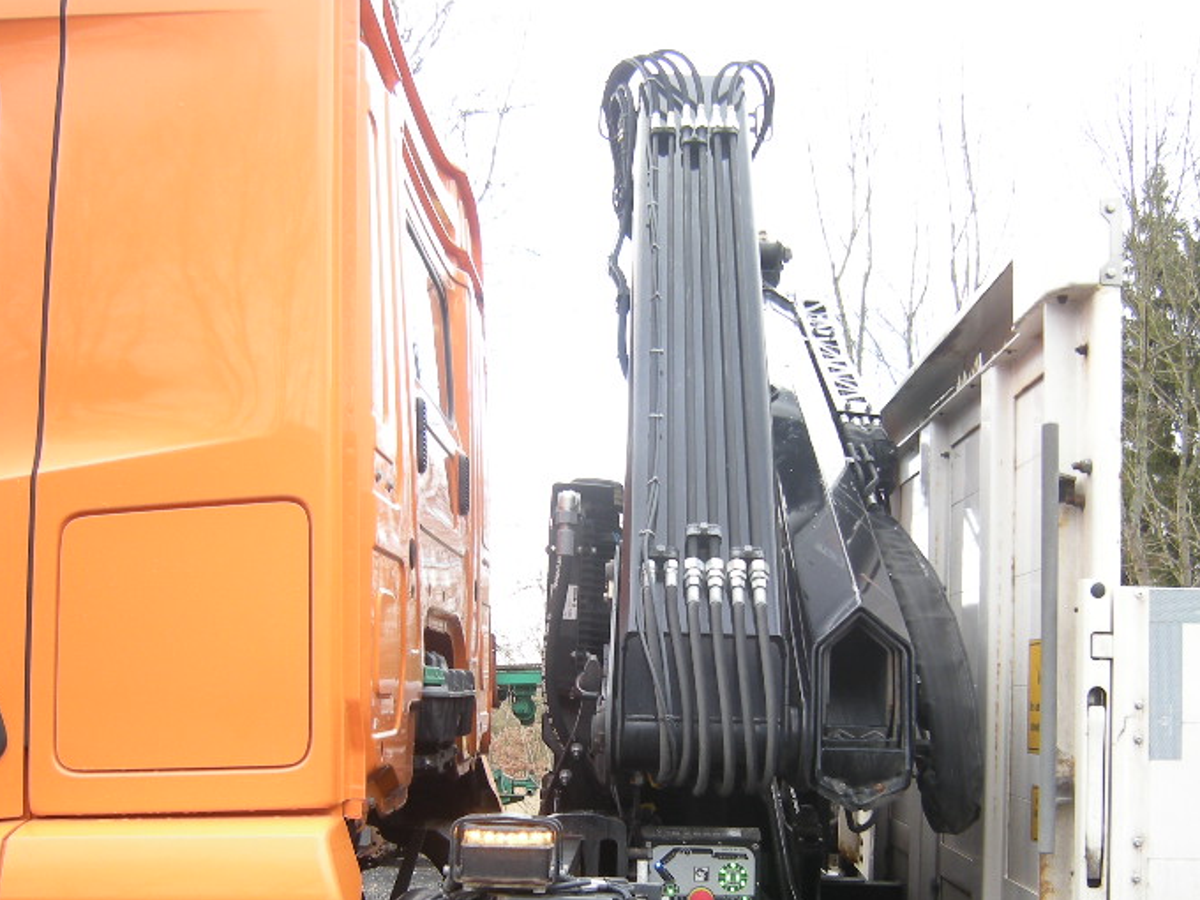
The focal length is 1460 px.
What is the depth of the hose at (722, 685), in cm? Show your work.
Opposite edges: (722, 602), (726, 795)
True span ≈ 35.2 cm
Span in the image = √((726 - 722)² + (795 - 602)²) = 193 px
Depth = focal length × true span / span in the image = 1460 × 35.2 / 193 = 266.3 cm
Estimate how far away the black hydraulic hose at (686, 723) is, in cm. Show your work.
Opposite edges: (672, 576), (686, 771)
True span ≈ 35.7 cm
Span in the image = √((686 - 672)² + (771 - 576)²) = 196 px
Depth = focal length × true span / span in the image = 1460 × 35.7 / 196 = 265.9 cm
